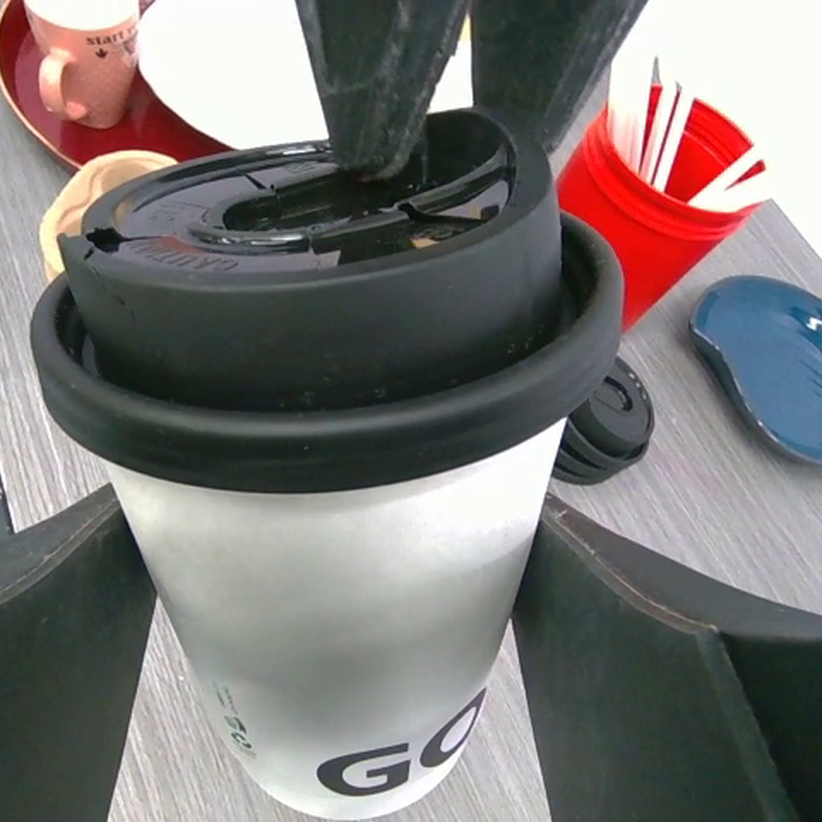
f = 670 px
distance from fingertips to the black lid at pixel column 274, row 452? ~80 millimetres
